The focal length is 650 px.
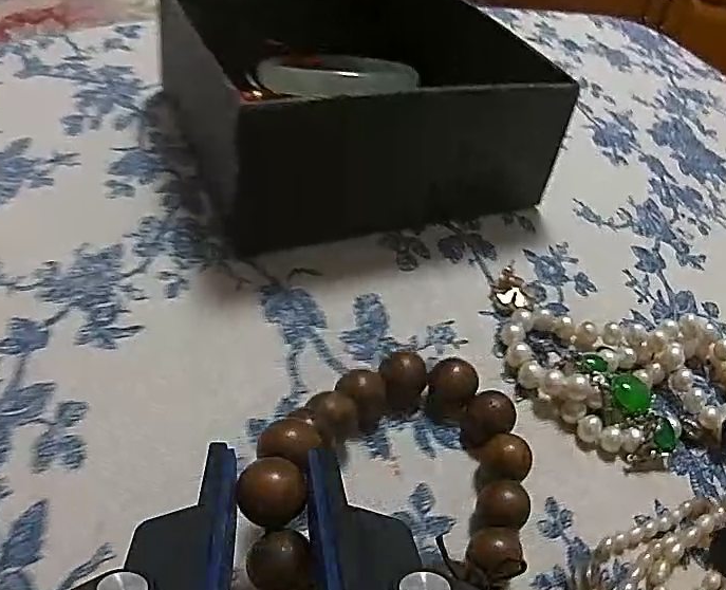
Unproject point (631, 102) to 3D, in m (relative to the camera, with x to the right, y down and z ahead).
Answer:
(0.168, -0.117, 0.364)

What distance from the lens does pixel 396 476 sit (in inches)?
6.45

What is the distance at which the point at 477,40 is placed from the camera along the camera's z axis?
268mm

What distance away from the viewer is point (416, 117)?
0.651 ft

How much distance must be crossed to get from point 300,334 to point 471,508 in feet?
0.236

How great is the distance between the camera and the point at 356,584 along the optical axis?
0.274ft

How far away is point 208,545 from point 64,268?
13.9 cm

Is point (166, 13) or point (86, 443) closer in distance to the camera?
point (86, 443)

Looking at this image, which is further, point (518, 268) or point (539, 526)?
point (518, 268)

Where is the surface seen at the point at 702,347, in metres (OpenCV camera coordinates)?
(0.121, 0.018, 0.208)

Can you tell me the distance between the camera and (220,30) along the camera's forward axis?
271mm

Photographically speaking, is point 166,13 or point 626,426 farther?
point 166,13

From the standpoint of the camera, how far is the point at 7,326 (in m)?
0.176

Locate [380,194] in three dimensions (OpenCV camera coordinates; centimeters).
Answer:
(0.6, -3.4, 21.6)

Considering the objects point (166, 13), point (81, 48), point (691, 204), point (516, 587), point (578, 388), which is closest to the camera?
point (516, 587)

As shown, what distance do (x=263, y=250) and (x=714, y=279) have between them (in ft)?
0.615

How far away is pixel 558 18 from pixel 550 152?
28.1 centimetres

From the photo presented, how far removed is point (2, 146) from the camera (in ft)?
0.788

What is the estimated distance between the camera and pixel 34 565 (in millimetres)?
128

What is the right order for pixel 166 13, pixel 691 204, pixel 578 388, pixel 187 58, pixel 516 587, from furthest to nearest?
1. pixel 691 204
2. pixel 166 13
3. pixel 187 58
4. pixel 578 388
5. pixel 516 587

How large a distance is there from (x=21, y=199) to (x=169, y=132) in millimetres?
71

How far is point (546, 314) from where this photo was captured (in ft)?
0.681
